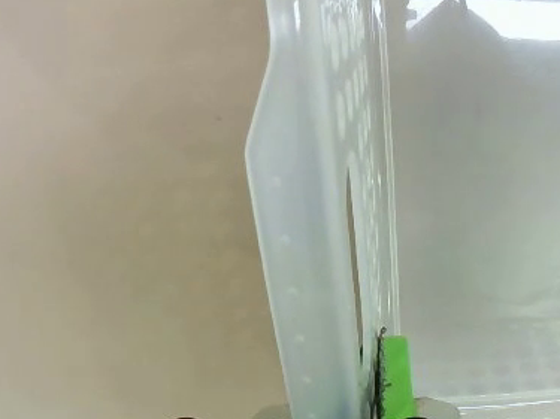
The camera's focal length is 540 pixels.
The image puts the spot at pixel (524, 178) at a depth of 158 mm.
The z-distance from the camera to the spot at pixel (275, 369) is 219 mm.
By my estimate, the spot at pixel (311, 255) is 90 mm from the camera.
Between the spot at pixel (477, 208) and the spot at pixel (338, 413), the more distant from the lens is the spot at pixel (477, 208).
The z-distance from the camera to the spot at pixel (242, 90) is 172 mm.
